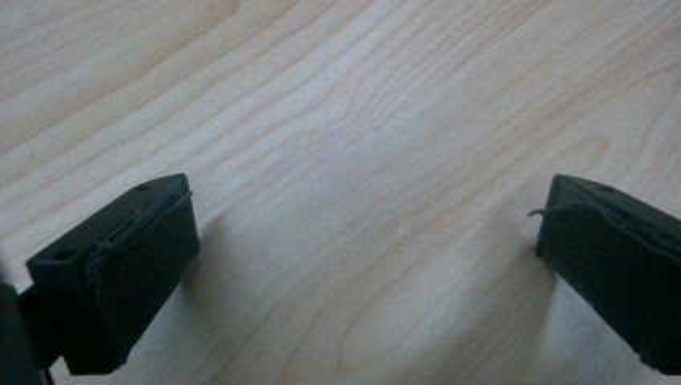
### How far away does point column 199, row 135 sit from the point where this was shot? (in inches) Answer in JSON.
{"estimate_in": 4.4}

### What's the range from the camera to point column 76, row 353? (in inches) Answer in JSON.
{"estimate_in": 2.2}

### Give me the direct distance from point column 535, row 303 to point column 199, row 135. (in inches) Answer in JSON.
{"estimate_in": 4.3}

